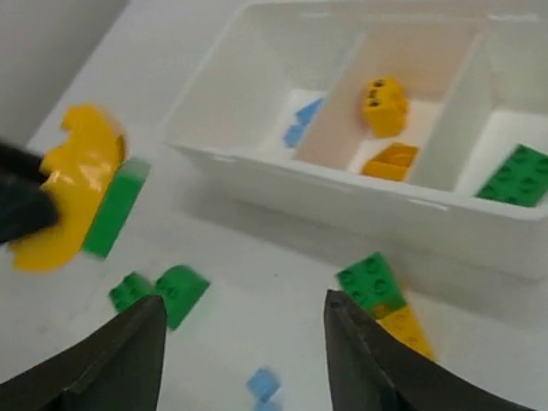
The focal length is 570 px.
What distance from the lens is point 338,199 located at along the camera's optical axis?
1.135 ft

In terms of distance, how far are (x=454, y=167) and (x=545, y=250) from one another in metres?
0.10

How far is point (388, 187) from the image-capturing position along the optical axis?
0.29 metres

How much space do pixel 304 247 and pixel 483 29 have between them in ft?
0.62

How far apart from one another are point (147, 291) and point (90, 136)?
28.6 centimetres

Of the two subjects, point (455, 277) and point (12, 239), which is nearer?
point (12, 239)

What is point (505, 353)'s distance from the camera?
31.4 cm

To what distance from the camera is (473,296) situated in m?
0.34

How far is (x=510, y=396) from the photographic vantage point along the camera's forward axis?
301mm

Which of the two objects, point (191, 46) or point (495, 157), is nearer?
point (495, 157)

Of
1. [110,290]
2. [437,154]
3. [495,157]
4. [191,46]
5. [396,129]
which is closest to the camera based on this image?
[437,154]

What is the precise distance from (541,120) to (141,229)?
0.34 m

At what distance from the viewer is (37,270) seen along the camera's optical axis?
0.631 ft

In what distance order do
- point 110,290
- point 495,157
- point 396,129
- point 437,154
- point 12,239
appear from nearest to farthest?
point 12,239 < point 437,154 < point 495,157 < point 396,129 < point 110,290

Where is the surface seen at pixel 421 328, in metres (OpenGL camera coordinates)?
(0.091, -0.076, -0.344)

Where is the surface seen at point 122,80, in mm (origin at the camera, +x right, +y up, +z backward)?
(-184, 151, -688)

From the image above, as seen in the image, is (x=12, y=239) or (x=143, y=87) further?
(x=143, y=87)

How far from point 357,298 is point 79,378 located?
25.9cm

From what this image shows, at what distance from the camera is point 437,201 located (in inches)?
10.88

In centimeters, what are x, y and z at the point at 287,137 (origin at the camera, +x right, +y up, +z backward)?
(1.1, 5.6, -47.6)

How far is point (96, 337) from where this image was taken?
109 mm

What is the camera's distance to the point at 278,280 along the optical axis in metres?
0.42

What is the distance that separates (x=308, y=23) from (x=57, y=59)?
502 millimetres
